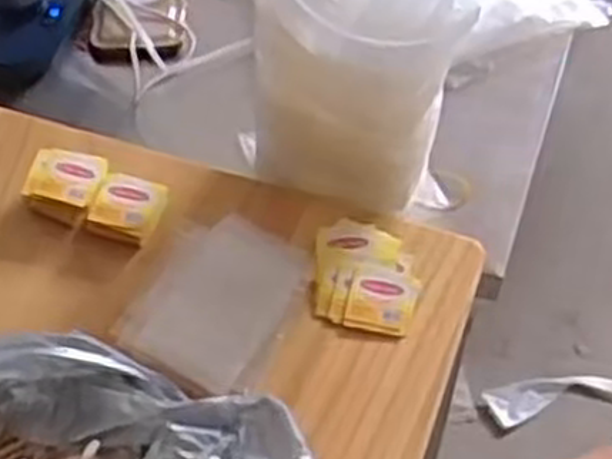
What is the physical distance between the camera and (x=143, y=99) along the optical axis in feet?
3.02

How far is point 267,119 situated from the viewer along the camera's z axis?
776mm

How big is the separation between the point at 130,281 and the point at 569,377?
0.72 meters

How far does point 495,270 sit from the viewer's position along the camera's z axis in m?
0.81

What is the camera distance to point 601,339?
1.32 meters

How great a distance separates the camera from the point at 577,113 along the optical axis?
1509 mm

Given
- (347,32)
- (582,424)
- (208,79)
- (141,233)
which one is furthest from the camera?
(582,424)

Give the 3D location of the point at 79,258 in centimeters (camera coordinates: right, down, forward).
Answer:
(-15.8, 2.0, 75.2)

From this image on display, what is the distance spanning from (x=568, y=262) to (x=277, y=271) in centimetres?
73.2

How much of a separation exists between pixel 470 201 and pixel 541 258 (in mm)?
556

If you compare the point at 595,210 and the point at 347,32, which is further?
the point at 595,210

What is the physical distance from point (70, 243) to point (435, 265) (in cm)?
25.5

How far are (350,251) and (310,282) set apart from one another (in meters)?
0.04

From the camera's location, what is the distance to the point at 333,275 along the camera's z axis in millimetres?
733

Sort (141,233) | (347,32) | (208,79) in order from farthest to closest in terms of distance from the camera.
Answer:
1. (208,79)
2. (141,233)
3. (347,32)

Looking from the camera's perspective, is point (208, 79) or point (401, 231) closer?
point (401, 231)

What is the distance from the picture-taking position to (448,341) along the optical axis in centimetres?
70.5

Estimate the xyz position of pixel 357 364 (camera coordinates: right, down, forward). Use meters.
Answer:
(0.033, 0.087, 0.695)

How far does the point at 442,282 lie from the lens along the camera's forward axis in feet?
2.40

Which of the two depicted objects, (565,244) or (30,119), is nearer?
(30,119)

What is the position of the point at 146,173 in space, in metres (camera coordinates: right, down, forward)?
(-0.117, -0.041, 0.786)

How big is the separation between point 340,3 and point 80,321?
270mm

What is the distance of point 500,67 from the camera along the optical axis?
0.93 m
